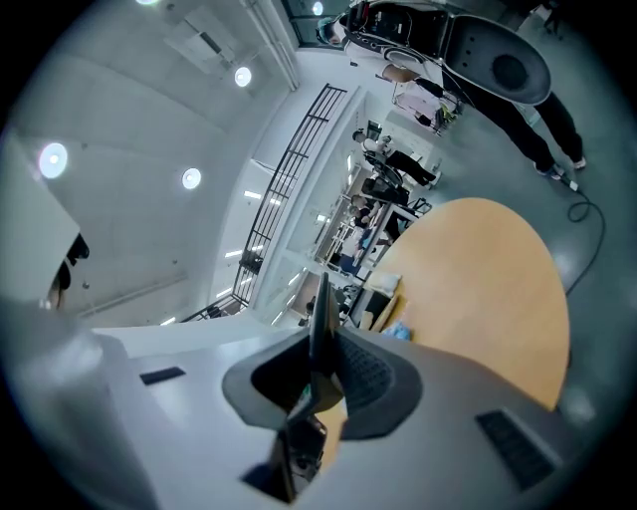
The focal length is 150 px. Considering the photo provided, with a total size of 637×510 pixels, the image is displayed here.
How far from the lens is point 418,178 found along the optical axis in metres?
2.189

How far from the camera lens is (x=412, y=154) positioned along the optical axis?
110.60 inches

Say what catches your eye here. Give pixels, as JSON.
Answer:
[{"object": "calculator", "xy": [321, 313]}]
